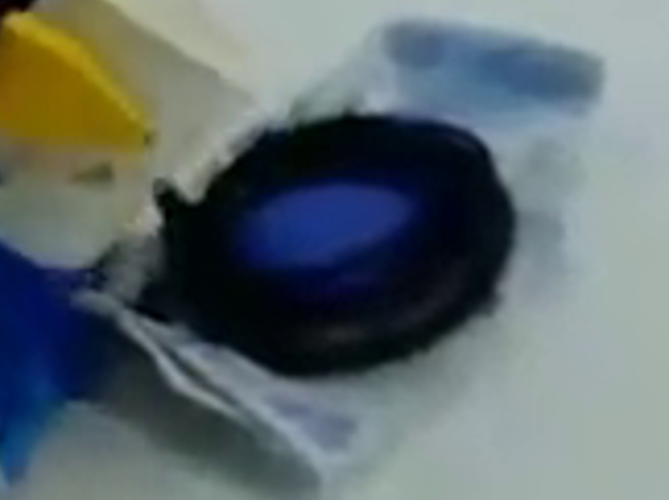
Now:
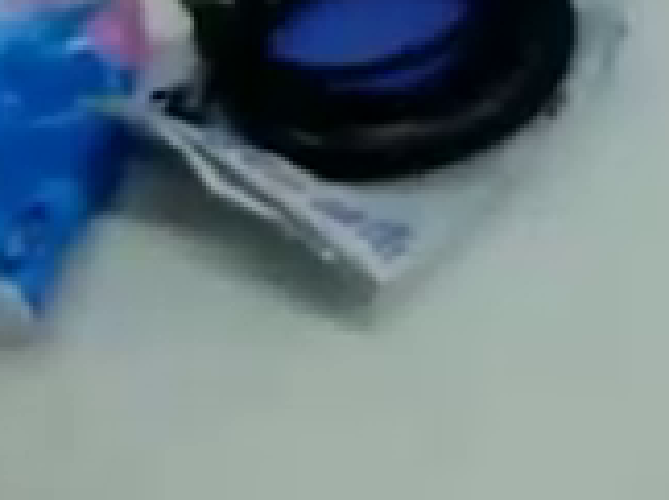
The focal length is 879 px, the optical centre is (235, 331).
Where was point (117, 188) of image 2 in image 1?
[89, 376]
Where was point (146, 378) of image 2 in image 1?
out of view
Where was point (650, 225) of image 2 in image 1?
[576, 415]
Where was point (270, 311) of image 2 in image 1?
[226, 497]
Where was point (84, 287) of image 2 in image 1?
[58, 467]
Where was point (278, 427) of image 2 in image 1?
out of view
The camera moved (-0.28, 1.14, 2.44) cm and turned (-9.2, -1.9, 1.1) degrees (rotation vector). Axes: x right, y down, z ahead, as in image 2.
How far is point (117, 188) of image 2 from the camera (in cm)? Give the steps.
In image 1: (89, 376)
Lens distortion: small
Corrected for the turn = (89, 376) rotated by (9.2, 1.9, -1.1) degrees = (118, 237)
Shift in y = 237 − 188 = 49 px
Pixels from centre = 237 − 331 = -94 px
Depth = (focal length × move down − pixels from centre × move ahead) / shift = (879 × 1.14 − (-94) × 2.44) / 49 = (1002.06 − (-229.36)) / 49 = 1231.42 / 49 = 25.1 cm
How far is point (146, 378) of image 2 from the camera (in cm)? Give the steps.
In image 1: out of view, so can't triangulate
Depth by eye ≈ 20.8 cm
